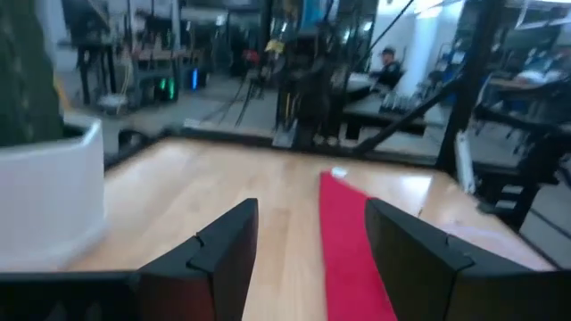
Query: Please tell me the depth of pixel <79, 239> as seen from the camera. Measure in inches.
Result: 12.7 in
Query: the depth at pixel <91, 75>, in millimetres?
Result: 3494 mm
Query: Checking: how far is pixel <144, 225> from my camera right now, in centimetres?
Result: 39.4 cm
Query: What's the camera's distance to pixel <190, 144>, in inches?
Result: 28.7 in
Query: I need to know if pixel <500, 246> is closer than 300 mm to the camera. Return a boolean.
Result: false
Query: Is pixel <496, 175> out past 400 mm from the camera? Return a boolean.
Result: true
